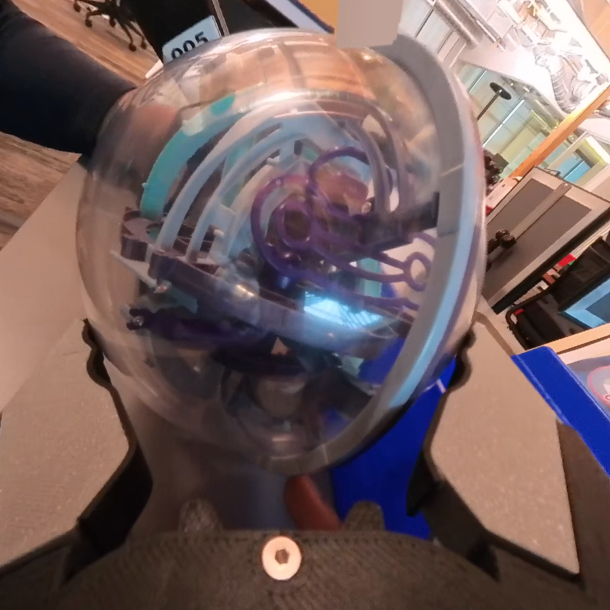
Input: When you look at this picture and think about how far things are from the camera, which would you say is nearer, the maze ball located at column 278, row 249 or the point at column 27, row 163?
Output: The maze ball located at column 278, row 249.
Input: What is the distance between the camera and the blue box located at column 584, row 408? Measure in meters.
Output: Approx. 0.274 meters.
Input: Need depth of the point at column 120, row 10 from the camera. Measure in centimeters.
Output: Approx. 353.0 centimeters.
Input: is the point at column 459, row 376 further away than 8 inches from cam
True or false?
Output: False.
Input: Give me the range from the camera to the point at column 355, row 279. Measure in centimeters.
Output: Approx. 9.0 centimeters.
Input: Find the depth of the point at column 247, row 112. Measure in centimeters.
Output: Approx. 9.7 centimeters.
